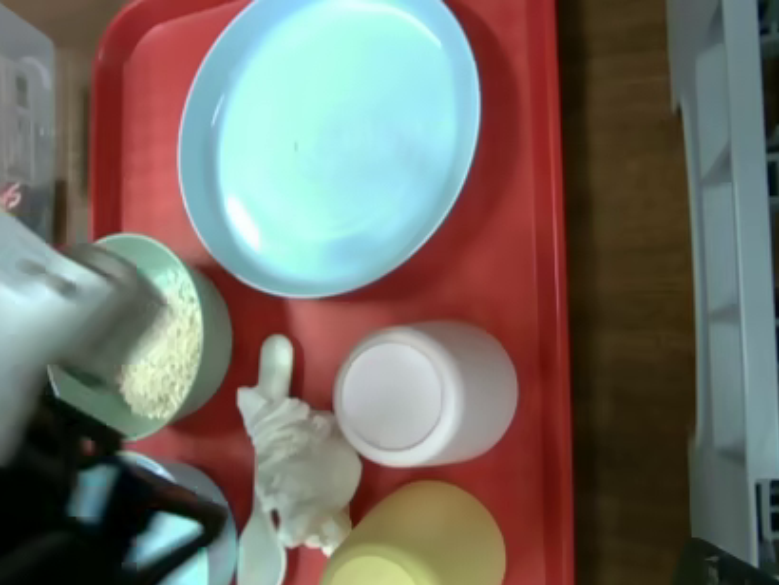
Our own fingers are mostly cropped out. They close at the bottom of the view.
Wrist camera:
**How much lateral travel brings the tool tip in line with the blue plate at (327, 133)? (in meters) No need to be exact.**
Estimate: 0.03 meters to the left.

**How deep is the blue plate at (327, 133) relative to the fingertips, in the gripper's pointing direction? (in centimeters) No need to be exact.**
30 centimeters.

